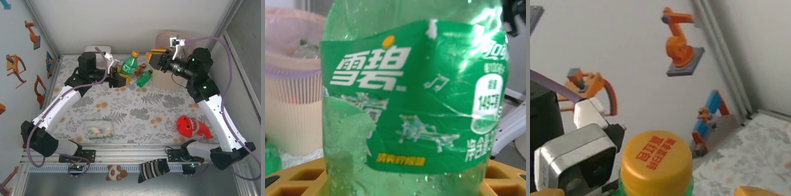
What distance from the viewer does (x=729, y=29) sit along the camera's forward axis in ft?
3.140

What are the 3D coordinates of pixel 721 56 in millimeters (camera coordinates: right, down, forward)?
(160, -109, 950)

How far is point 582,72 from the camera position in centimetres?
78.7

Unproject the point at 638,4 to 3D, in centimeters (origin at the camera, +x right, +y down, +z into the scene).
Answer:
(-5.1, -21.8, 82.1)

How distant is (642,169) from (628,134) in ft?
2.427

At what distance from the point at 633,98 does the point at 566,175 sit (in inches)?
25.74

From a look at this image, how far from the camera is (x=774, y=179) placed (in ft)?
2.497

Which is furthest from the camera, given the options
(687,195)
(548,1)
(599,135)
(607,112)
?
(607,112)

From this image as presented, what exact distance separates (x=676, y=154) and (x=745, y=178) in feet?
2.262

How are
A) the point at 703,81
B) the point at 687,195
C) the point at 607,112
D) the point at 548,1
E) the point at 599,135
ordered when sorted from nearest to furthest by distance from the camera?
the point at 687,195 < the point at 599,135 < the point at 548,1 < the point at 607,112 < the point at 703,81

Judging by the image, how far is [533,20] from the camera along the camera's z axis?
0.713 meters

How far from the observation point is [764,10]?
2.671ft

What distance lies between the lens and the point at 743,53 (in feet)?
3.202

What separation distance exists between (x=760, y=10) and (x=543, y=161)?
0.721 m

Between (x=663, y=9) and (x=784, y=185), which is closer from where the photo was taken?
(x=784, y=185)

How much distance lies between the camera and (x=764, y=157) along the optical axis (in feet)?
2.716

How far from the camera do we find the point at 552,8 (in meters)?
0.727

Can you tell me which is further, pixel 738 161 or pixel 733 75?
pixel 733 75

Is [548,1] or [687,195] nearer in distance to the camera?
[687,195]

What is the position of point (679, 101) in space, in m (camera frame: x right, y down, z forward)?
(0.049, 0.008, 0.933)

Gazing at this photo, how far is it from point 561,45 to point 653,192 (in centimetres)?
66.0

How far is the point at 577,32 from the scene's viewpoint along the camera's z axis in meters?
0.763

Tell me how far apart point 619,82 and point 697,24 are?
255 millimetres
